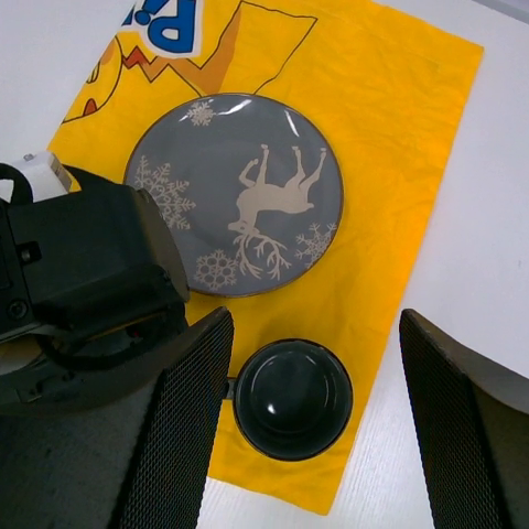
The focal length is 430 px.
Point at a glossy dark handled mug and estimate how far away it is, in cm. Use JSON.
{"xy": [291, 396], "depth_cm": 39.1}
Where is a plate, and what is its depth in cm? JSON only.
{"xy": [239, 173], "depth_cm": 44.1}
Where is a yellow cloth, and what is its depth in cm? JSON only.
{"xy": [377, 77], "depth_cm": 49.2}
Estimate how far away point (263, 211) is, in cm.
43.5
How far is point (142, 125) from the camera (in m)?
0.444
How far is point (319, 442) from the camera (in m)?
0.329
